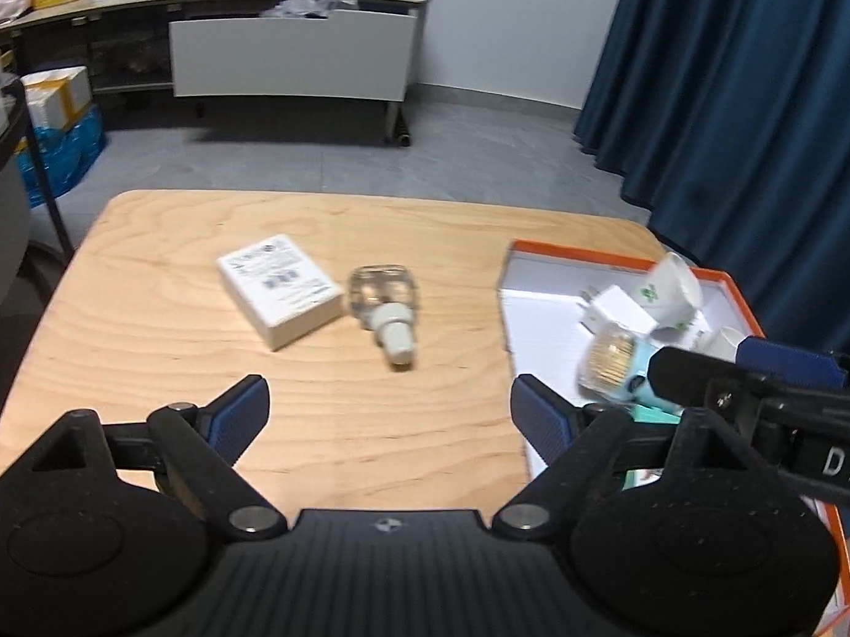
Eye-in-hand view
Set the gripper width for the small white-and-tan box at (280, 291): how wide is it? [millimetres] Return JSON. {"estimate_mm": 61}
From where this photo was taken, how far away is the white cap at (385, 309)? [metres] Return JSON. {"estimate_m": 0.30}
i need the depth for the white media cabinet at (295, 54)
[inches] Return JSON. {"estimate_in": 39}
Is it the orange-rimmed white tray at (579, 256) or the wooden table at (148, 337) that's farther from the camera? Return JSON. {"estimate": "orange-rimmed white tray"}
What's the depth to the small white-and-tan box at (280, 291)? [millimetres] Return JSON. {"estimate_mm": 296}
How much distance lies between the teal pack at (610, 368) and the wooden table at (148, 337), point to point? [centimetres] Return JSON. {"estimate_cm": 31}
